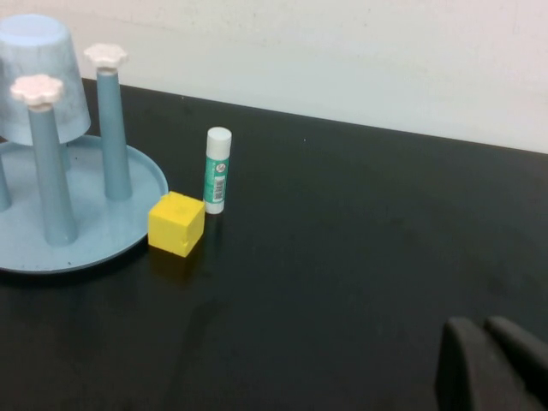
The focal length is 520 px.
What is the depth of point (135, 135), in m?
0.486
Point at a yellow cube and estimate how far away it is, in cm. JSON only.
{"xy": [177, 217], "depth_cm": 36.2}
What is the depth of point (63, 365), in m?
0.301
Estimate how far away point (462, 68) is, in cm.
52.8
